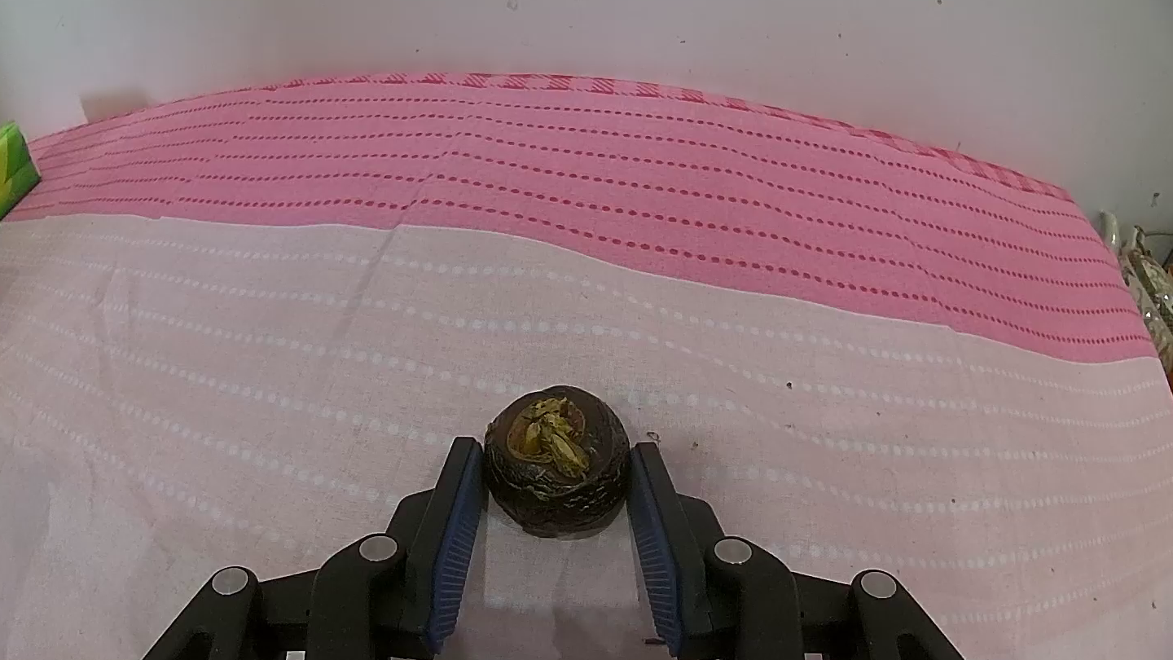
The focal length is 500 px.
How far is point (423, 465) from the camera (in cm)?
12.7
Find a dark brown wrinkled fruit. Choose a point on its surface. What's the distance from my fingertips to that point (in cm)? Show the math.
Where the fingertips would meet: pixel (555, 463), depth: about 12.9 cm
Dark brown wrinkled fruit: pixel (556, 458), depth: about 10.8 cm
Ahead = object depth - fingertip depth = 10.8 - 12.9 = -2.1 cm
Right of the fingertips: about 0.0 cm
Down from the fingertips: about -0.7 cm
Straight-line distance = sqrt(ahead^2 + right^2 + down^2) = sqrt((-2.1)^2 + 0.0^2 + (-0.7)^2) = 2.2 cm
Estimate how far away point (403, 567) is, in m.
0.074
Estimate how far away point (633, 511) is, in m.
0.110
